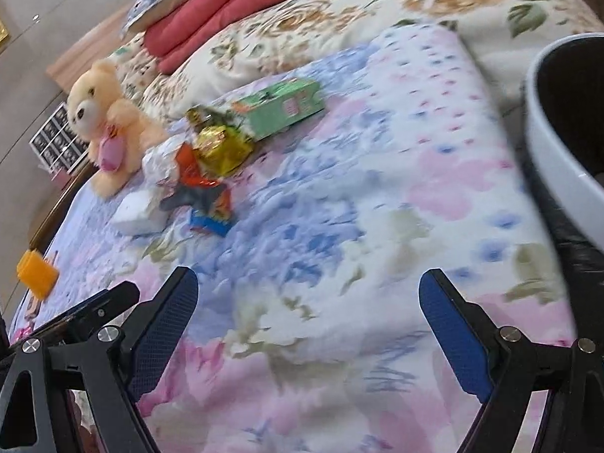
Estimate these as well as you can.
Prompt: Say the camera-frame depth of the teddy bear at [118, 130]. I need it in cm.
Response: 41.2 centimetres.

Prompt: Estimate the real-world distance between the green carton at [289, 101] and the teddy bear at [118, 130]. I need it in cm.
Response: 30.4 centimetres.

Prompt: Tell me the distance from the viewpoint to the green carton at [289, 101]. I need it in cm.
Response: 29.1 centimetres.

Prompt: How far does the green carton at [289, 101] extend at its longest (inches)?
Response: 3.5 inches.

